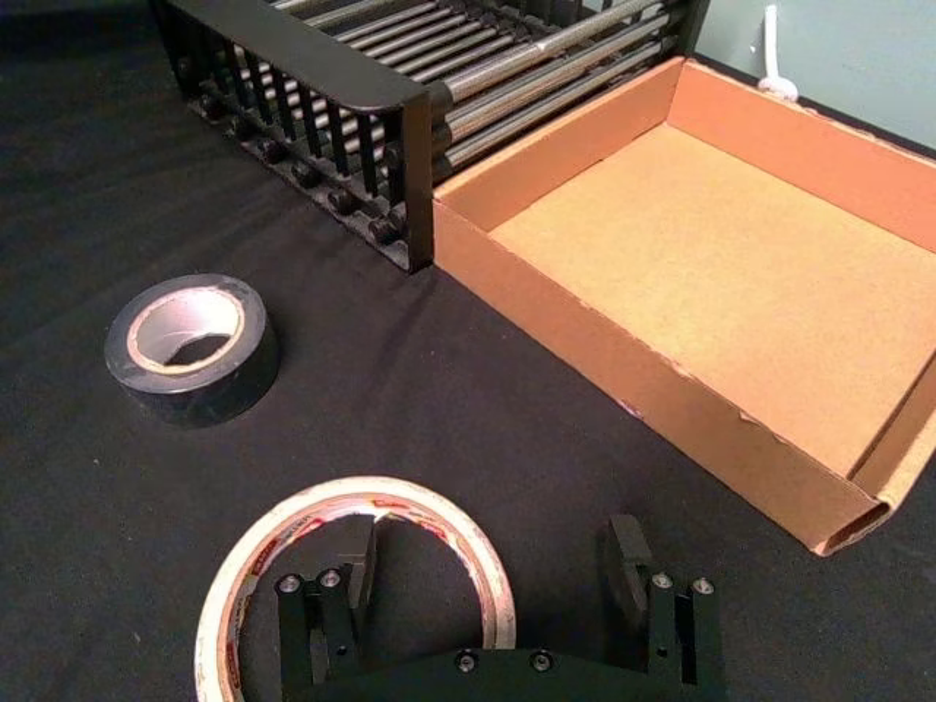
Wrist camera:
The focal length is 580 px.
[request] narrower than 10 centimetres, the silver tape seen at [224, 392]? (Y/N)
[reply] Y
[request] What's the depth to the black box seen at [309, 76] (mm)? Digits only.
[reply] 213
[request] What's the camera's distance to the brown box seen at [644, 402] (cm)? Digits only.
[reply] 21.7
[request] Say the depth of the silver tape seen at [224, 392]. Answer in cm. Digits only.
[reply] 21.0
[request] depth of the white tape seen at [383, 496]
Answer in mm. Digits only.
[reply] 197
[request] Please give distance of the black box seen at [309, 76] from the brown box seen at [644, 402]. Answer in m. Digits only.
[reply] 0.175
